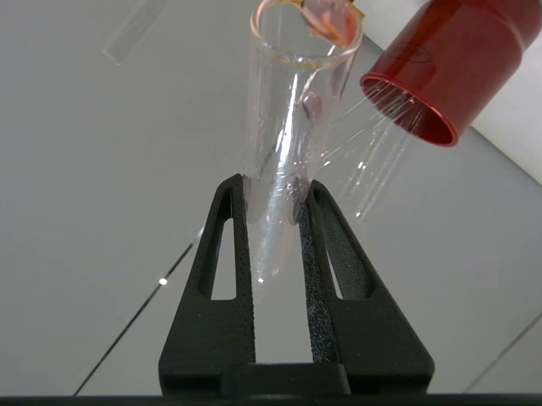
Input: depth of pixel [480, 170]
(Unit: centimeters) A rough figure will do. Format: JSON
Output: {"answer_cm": 47}
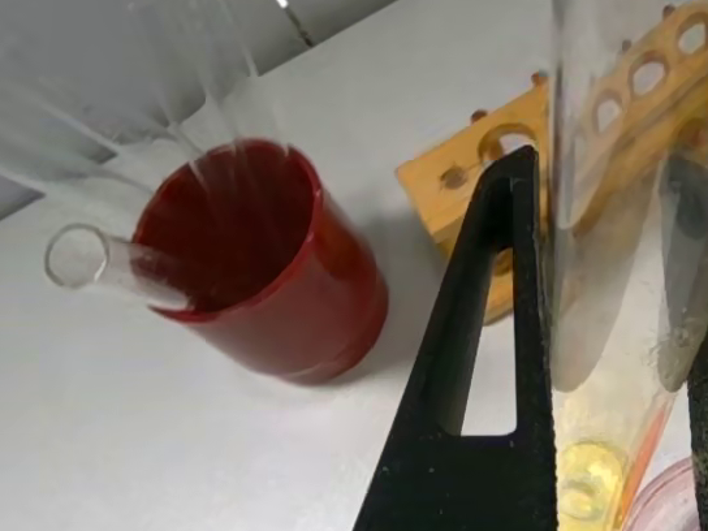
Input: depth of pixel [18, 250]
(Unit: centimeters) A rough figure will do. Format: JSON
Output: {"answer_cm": 52}
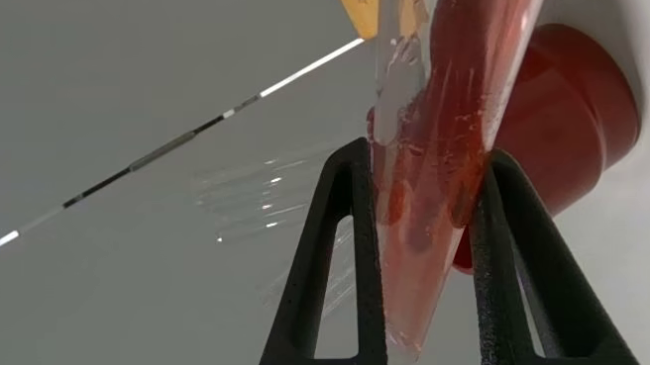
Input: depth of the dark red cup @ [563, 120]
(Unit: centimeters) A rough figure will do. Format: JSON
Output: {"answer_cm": 24}
